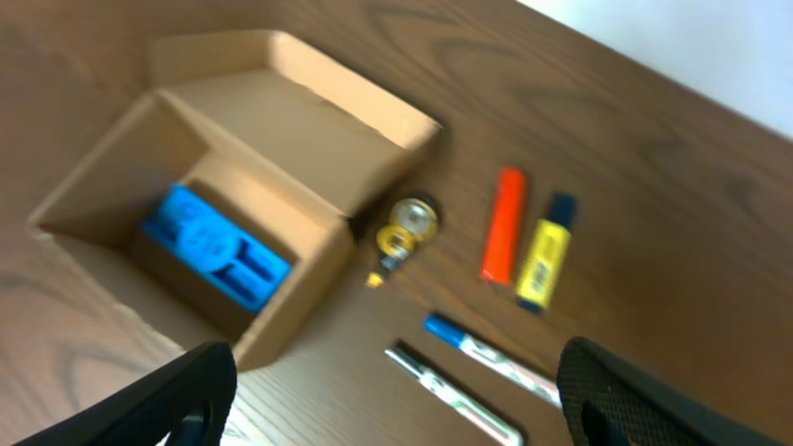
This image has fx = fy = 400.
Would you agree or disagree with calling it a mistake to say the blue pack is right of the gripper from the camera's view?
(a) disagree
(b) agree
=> (b)
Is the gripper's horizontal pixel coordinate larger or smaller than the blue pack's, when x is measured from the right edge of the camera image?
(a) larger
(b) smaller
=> (b)
